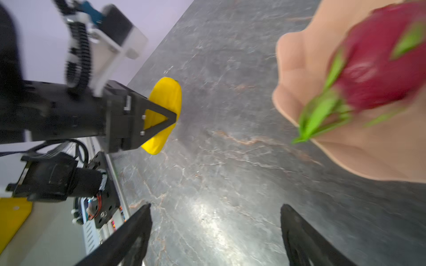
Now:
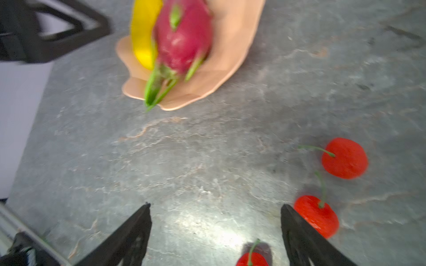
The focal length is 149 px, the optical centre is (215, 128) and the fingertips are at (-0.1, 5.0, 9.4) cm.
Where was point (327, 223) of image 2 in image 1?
out of view
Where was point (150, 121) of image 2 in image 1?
[264, 137]
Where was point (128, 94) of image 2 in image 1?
[278, 105]
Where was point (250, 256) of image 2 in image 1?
out of view
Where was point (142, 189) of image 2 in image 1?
[225, 204]
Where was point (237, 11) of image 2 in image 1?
out of view
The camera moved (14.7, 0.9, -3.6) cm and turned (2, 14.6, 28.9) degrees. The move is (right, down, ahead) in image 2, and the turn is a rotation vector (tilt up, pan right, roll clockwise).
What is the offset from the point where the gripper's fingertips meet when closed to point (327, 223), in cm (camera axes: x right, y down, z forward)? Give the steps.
Match in image 1: out of view, so can't triangulate
Estimated depth ≈ 14.3 cm
Right of the camera ≈ 10.8 cm
Down from the camera ≈ 8.6 cm
Offset = (right, down, depth) - fingertips = (10.8, 8.6, 14.3) - (-0.1, 5.0, 9.4) = (10.9, 3.6, 4.9) cm
If I closed now, would that point be between the fingertips? no
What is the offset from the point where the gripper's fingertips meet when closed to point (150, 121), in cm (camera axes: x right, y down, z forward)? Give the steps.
Match in image 1: (264, 137)
Lens distortion: small
Without the rotation = (264, 137) rotated by (-2, -14.6, -28.9) degrees = (225, 127)
Disparity in x = 225 - 150 = 75 px
Pixels from centre = 225 - 215 = 10 px
Depth = (focal length · move right - pixels from centre · move ahead) / disparity = (149 · 14.7 - 10 · (-3.6)) / 75 = (2190.3 - (-36)) / 75 = 2226.3 / 75 = 29.7 cm
Right of the camera ≈ -12.8 cm
Down from the camera ≈ -1.2 cm
Offset = (right, down, depth) - fingertips = (-12.8, -1.2, 29.7) - (-0.1, 5.0, 9.4) = (-12.7, -6.2, 20.3) cm
If I closed now, would that point be between the fingertips? no
